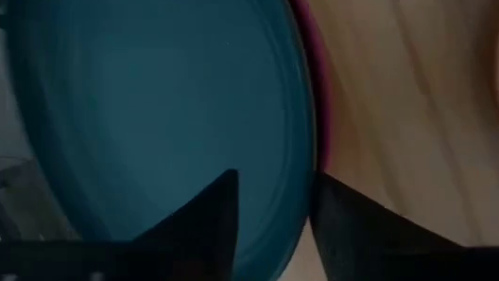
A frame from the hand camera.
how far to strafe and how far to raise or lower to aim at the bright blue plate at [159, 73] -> Left by 0.057 m; up by 0.030 m.
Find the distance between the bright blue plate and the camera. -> 0.157 m.
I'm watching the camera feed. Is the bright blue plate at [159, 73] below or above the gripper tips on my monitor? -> Above.
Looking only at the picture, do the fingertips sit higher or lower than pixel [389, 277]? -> Higher.
